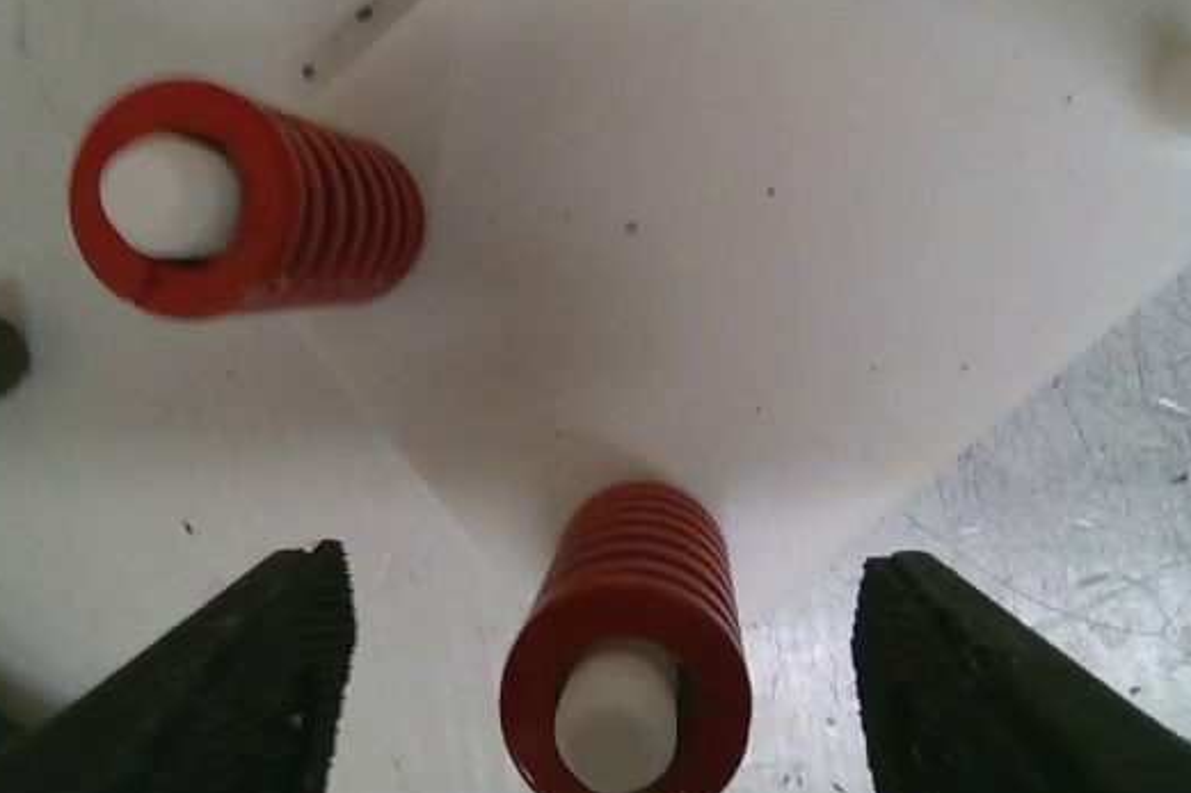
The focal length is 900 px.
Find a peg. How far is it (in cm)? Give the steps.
Position in the image: (613, 739)
Edge pixels: (556, 719), (675, 719)
Size in pixels = 675 - 556 = 119 px
Real size ≈ 1.3 cm
Depth = focal length * real size / size in pixels = 900 * 1.3 / 119 = 9.8 cm
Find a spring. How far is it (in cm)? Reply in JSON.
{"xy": [627, 645], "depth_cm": 10.2}
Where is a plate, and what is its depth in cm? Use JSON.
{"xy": [776, 188], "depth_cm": 15.8}
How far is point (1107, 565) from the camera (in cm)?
16.1
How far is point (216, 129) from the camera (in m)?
0.104
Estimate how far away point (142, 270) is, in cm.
10.5
